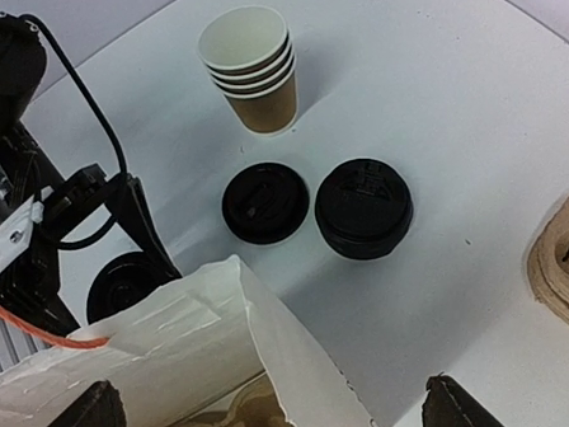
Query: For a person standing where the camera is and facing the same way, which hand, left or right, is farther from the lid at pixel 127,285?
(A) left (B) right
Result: (B)
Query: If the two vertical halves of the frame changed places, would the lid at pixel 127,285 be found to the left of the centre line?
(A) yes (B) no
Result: (B)
